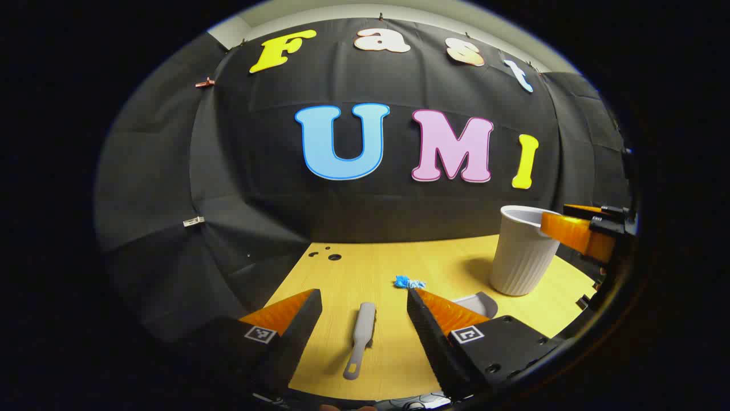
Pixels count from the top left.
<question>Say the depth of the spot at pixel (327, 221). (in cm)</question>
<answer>70.3 cm</answer>
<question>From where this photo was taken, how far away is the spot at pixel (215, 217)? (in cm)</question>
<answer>49.9 cm</answer>
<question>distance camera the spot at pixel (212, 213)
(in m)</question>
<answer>0.490 m</answer>
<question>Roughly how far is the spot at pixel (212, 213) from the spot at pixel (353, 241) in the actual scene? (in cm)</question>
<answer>58.6 cm</answer>
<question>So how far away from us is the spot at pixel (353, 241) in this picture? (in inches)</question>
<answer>29.8 in</answer>
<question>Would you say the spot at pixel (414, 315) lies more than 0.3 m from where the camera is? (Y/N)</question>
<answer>N</answer>
